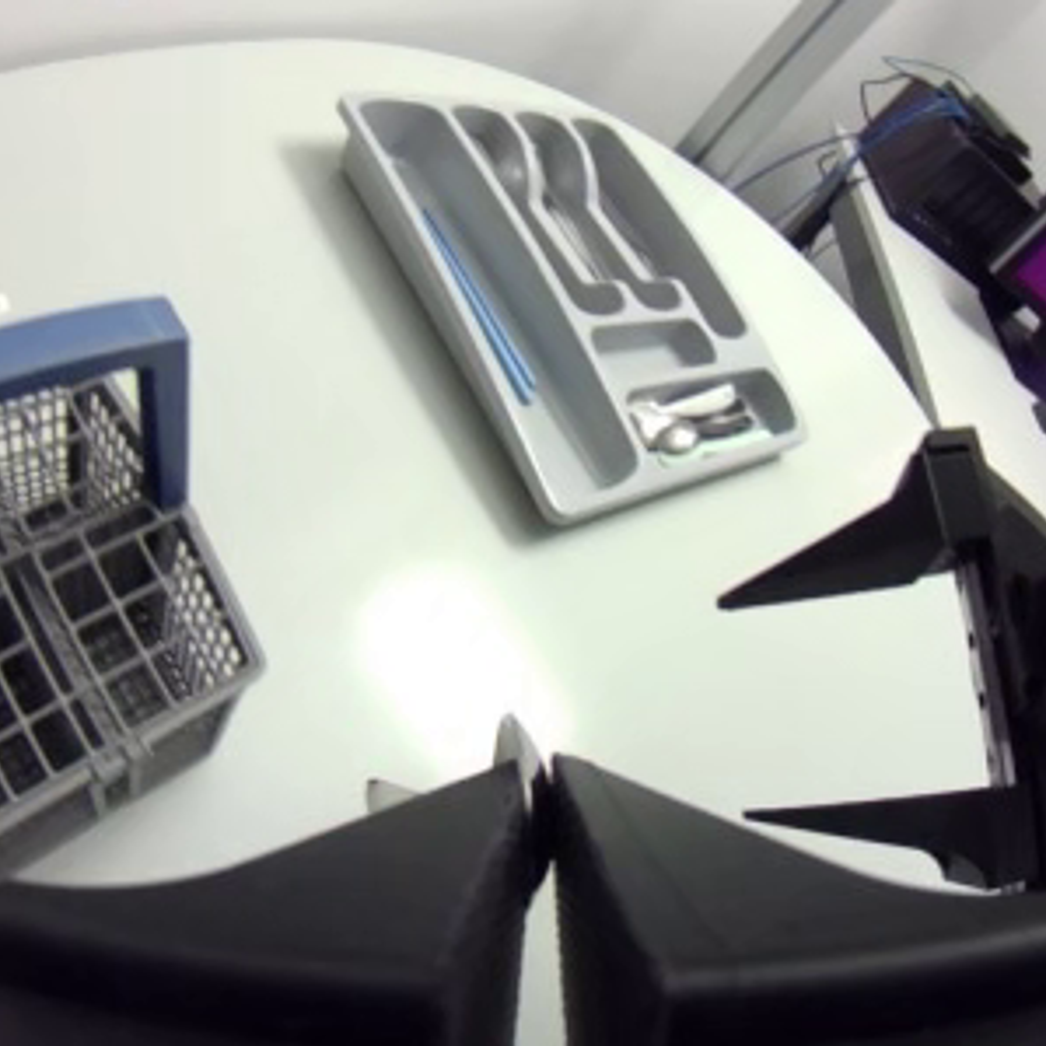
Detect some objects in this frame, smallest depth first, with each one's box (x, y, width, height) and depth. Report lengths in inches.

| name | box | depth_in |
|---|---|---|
| gray cutlery tray | [339, 94, 466, 431] | 22.8 |
| metal spoon | [521, 115, 140, 179] | 24.6 |

